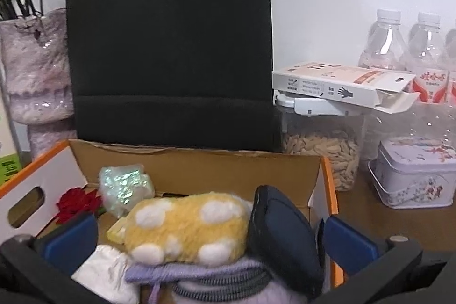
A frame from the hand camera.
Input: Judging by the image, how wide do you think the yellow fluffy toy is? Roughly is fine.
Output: 2 in
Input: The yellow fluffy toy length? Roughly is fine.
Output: 4 in
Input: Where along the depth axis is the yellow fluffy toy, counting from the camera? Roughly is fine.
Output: 10 in
